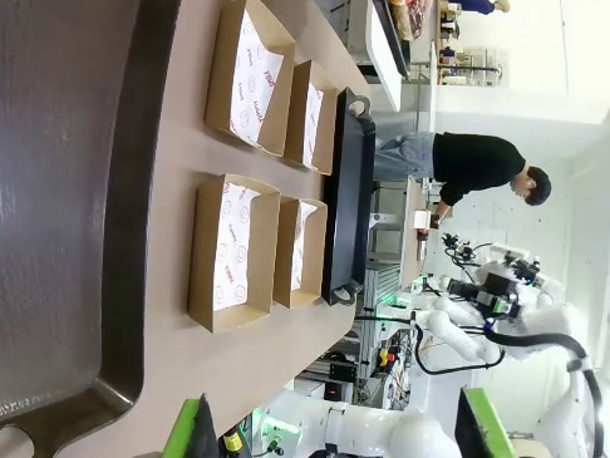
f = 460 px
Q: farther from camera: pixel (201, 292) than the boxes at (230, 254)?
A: no
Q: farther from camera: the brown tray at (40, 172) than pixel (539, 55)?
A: no
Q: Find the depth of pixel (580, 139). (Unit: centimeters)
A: The depth is 383.2 cm.
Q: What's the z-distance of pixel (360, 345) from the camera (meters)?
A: I'd say 2.628 m.
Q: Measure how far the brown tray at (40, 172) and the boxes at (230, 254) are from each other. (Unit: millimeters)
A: About 259 mm, straight-line.
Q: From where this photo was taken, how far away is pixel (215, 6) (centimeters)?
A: Depth: 39.9 cm.
